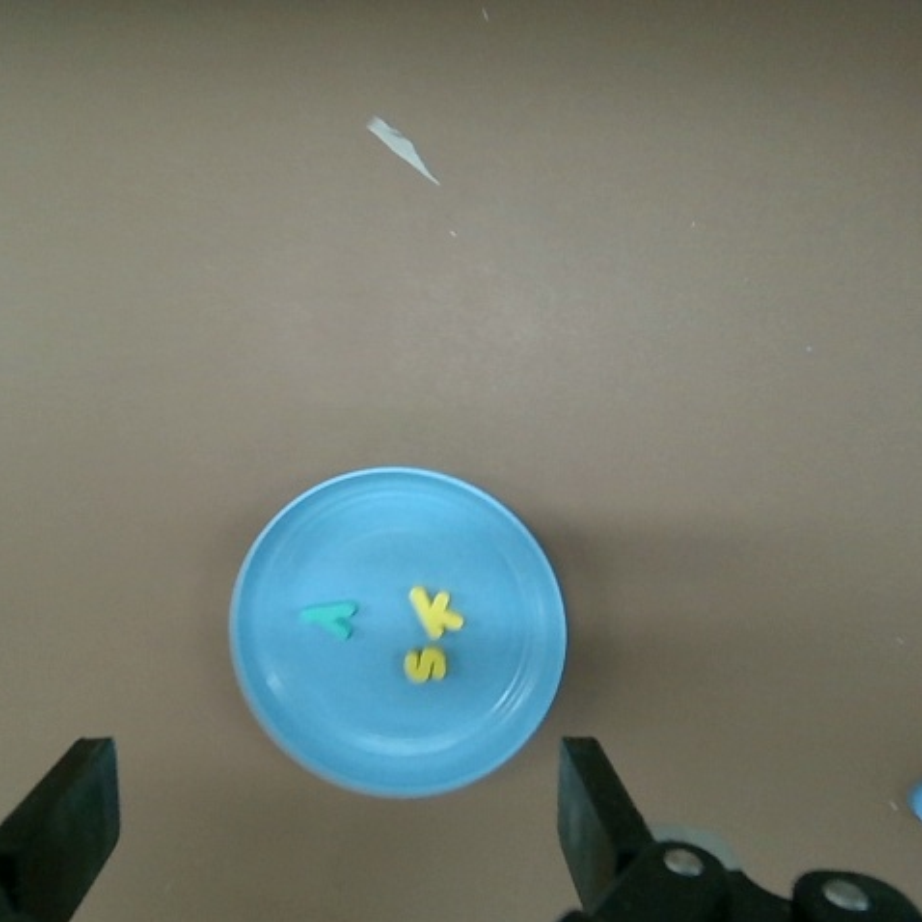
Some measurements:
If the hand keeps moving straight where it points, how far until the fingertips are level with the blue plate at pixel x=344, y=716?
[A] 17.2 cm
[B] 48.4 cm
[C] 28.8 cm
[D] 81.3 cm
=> [C]
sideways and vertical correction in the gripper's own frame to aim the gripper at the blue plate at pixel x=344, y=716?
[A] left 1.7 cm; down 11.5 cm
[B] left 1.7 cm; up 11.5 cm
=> [A]
